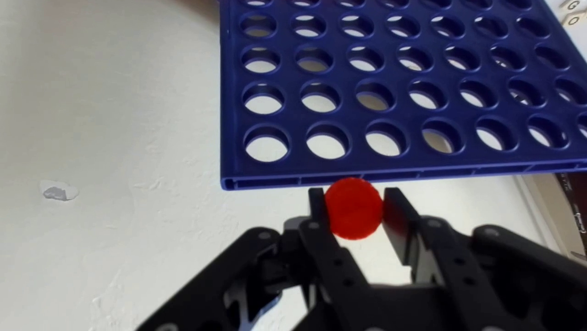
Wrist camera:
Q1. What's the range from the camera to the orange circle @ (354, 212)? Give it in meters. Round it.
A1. Its depth is about 0.16 m.

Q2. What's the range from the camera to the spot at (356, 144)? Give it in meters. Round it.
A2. Its depth is about 0.19 m.

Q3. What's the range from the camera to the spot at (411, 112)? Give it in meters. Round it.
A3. Its depth is about 0.20 m.

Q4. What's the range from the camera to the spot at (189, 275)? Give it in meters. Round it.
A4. Its depth is about 0.25 m.

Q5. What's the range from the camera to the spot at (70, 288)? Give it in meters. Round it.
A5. Its depth is about 0.20 m.

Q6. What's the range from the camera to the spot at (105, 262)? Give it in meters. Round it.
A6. Its depth is about 0.22 m.

